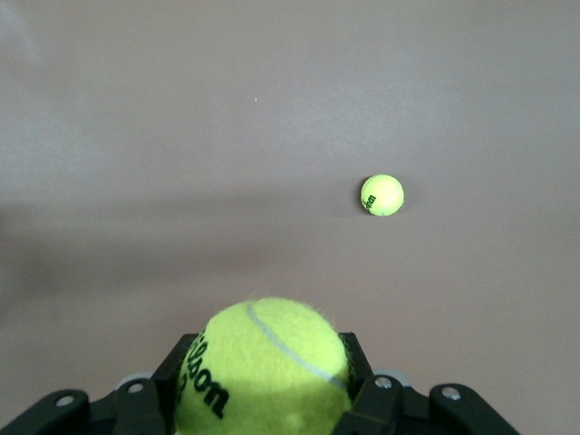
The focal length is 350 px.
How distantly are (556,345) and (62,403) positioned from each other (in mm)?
813

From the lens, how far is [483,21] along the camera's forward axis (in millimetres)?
553

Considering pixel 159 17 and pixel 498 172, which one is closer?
pixel 159 17

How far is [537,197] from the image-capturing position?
1.979ft

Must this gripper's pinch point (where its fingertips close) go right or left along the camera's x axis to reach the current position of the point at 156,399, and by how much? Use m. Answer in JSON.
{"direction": "left", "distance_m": 0.031}

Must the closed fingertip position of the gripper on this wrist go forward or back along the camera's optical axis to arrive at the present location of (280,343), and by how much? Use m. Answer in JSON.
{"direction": "back", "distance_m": 0.048}

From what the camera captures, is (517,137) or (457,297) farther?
(457,297)

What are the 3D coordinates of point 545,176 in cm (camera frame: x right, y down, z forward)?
(43.4, -7.3, 59.6)

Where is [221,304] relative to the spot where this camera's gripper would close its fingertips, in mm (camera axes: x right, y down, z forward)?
(-118, 96, 476)

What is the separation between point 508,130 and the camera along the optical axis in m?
0.58

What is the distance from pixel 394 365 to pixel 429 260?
0.21 meters

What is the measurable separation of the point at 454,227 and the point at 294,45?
0.41 metres

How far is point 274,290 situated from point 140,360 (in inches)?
11.47

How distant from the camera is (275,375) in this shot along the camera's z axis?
108mm

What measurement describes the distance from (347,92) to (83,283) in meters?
0.57

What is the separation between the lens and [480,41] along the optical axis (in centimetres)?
55.9

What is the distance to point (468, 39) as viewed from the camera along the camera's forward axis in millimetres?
558

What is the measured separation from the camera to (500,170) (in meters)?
0.59

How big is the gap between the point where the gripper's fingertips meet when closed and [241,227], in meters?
0.46

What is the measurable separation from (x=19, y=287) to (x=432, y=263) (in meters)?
0.75

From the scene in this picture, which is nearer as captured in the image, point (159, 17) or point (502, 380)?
point (159, 17)

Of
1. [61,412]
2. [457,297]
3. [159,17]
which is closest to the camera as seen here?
[61,412]

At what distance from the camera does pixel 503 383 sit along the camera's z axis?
67.0 centimetres

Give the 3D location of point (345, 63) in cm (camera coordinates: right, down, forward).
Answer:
(8.7, -25.1, 56.6)

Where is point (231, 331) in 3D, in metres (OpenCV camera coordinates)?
(-0.022, 0.040, 0.125)

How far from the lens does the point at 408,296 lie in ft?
2.09

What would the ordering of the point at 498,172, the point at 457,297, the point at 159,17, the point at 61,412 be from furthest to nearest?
the point at 457,297 > the point at 498,172 > the point at 159,17 > the point at 61,412
